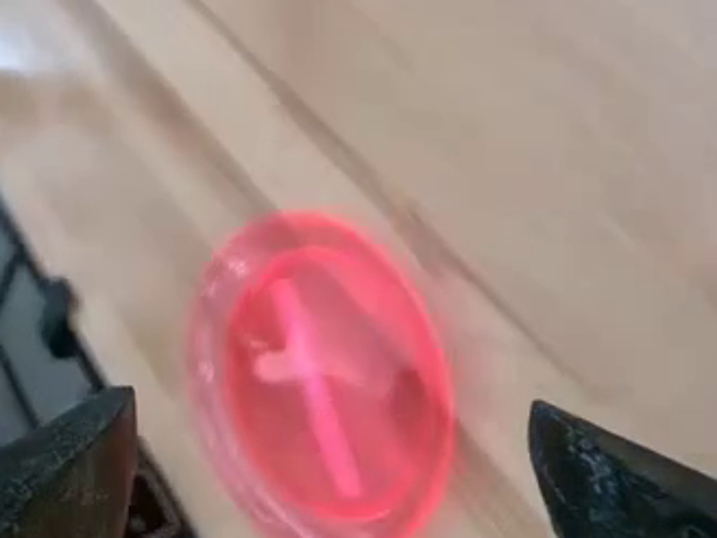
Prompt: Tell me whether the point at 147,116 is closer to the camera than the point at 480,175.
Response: nope

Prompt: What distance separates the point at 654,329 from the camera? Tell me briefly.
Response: The camera is 23.5cm from the point at 654,329.

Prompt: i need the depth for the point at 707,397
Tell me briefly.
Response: It's roughly 22.8cm from the lens.

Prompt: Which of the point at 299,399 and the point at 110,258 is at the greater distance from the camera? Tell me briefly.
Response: The point at 110,258 is the more distant one.

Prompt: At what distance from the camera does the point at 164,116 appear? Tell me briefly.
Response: About 38.0cm.

